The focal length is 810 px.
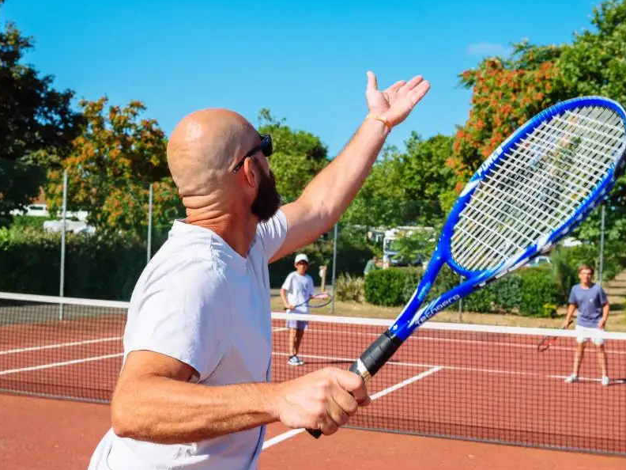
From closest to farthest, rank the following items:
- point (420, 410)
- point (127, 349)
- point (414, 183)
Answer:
1. point (127, 349)
2. point (420, 410)
3. point (414, 183)

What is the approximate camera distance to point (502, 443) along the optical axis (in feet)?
23.9

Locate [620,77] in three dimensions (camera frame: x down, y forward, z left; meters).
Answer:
(-4.21, 21.47, -8.23)

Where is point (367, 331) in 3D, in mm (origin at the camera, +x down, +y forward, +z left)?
(2025, 17063, -1151)

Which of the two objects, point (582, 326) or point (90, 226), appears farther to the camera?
point (90, 226)

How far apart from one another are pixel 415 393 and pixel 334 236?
1016 cm

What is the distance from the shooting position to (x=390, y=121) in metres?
3.10

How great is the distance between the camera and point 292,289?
12157 millimetres

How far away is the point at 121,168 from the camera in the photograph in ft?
95.0

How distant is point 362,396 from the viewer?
176 centimetres

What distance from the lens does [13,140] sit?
25.9 m

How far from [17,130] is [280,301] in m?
10.6

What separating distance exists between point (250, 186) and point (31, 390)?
7.89 metres

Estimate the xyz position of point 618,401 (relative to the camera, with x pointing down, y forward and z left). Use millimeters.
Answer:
(2023, 9843, -3714)

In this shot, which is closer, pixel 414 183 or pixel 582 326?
pixel 582 326

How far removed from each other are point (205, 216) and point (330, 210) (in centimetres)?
86

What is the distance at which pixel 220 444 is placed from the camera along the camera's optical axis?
6.69 feet

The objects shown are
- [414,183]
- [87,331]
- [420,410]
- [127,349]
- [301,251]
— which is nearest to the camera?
[127,349]

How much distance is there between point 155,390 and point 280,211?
1.18 m

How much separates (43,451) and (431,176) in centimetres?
3502

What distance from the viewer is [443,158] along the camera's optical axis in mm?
38833

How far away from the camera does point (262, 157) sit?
2253mm

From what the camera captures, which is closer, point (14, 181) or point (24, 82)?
point (14, 181)
